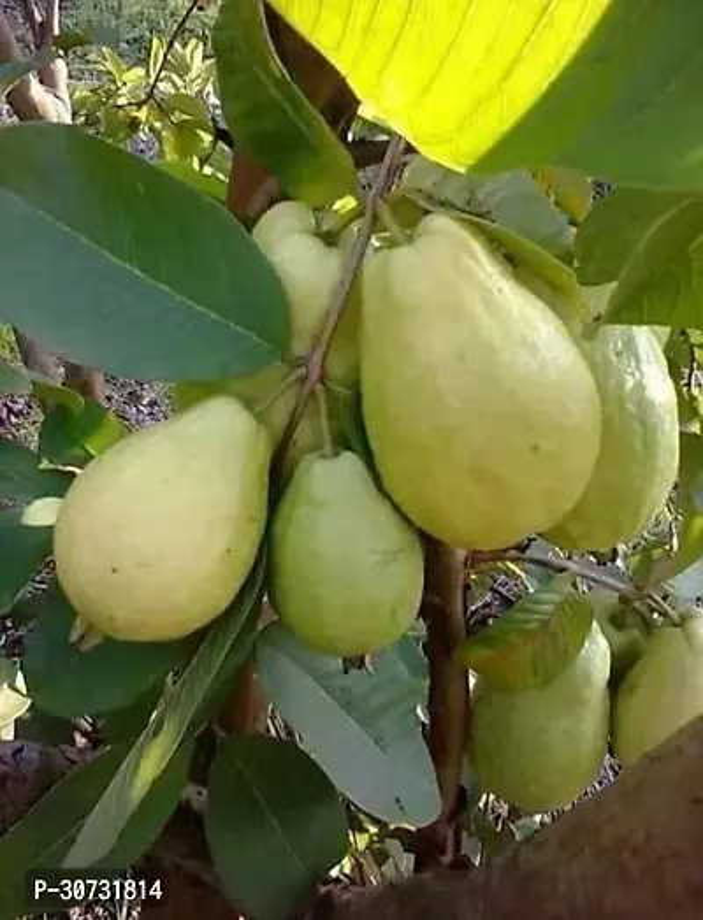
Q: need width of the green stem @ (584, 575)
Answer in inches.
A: 0.2in
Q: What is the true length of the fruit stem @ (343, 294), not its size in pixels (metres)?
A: 0.111m
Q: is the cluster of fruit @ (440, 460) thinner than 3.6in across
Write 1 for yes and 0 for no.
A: 0
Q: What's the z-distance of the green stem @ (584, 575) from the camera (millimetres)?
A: 861mm
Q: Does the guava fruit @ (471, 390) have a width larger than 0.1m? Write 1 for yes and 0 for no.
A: 0
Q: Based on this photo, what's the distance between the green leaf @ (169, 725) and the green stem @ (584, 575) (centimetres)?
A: 25.7cm
